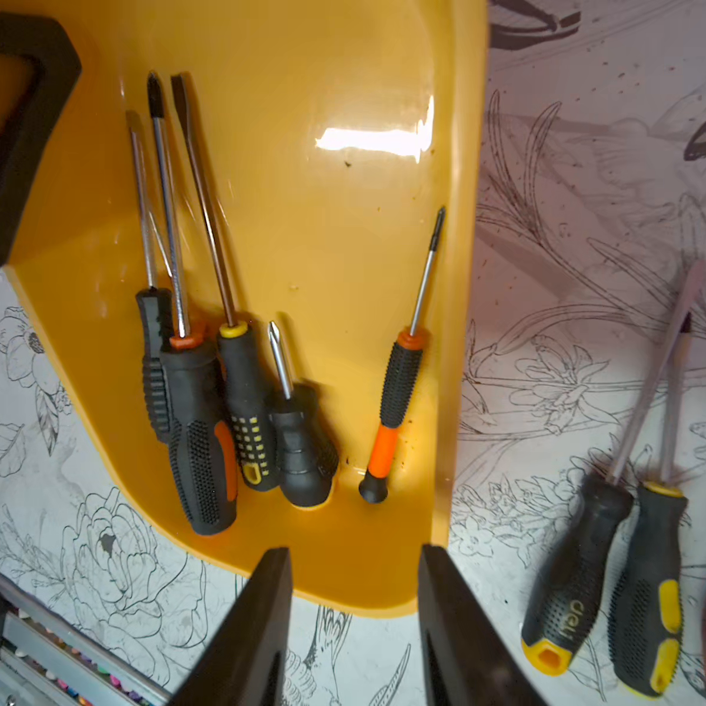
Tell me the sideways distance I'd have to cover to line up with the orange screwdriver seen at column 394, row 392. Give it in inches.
Right 0.7 inches.
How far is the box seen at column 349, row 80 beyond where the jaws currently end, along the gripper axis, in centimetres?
Approximately 10.2 centimetres.
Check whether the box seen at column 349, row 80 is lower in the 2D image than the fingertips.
No.
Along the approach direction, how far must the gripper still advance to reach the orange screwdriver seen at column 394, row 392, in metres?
Approximately 0.089 metres.
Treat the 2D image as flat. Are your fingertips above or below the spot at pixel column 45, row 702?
Above.
